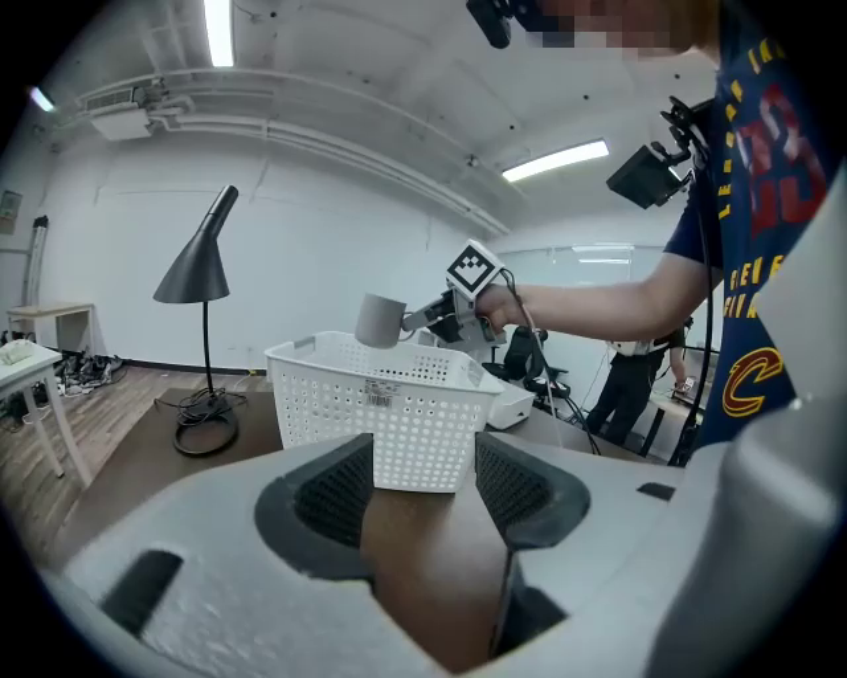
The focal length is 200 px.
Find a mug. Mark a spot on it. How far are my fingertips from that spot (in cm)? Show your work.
Where the fingertips would meet: pixel (436, 429), depth ~ 11.0 cm
Mug: pixel (383, 321), depth ~ 33.4 cm
Ahead = object depth - fingertip depth = 33.4 - 11.0 = 22.4 cm
Right of the fingertips ~ -7.6 cm
Down from the fingertips ~ -8.2 cm
Straight-line distance = sqrt(ahead**2 + right**2 + down**2) = sqrt(22.4**2 + (-7.6)**2 + (-8.2)**2) = 25.0 cm
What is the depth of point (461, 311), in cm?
29.0
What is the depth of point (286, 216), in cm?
191.9
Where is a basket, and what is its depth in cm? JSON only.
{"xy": [379, 405], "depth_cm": 25.4}
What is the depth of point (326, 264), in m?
2.300
